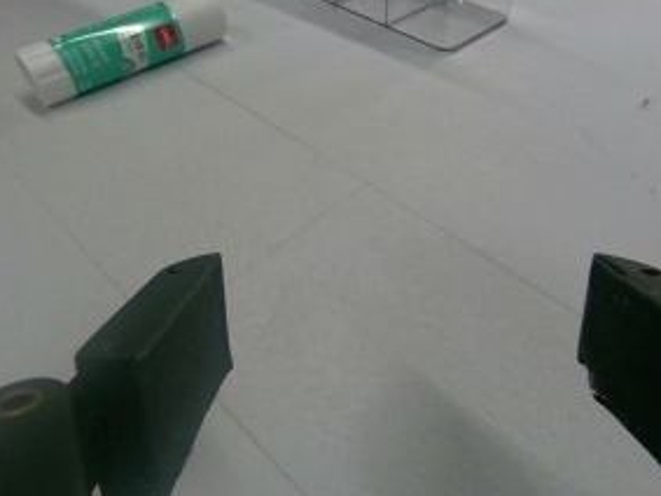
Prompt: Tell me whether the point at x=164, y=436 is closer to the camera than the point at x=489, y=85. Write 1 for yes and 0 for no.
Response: 1

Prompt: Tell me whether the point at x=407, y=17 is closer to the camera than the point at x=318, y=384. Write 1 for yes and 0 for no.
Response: 0

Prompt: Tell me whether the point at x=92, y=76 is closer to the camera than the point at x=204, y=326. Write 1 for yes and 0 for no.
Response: 0

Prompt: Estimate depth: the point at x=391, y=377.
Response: I'd estimate 14.3cm.

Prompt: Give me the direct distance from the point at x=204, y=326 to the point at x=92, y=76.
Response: Best guess: 19.8cm.

